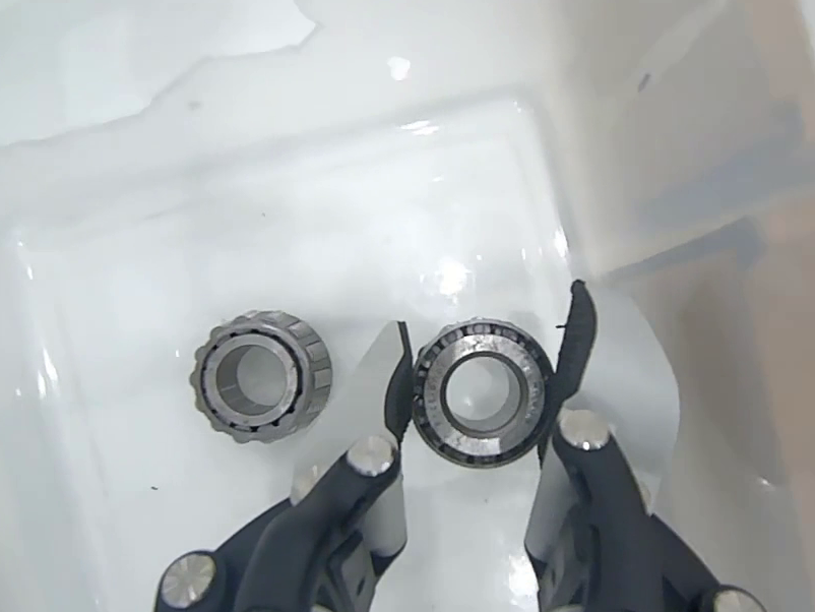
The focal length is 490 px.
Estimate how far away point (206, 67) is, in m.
0.15
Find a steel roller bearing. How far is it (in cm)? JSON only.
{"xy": [261, 376], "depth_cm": 14.3}
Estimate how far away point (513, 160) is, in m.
0.15
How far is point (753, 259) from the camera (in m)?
0.08
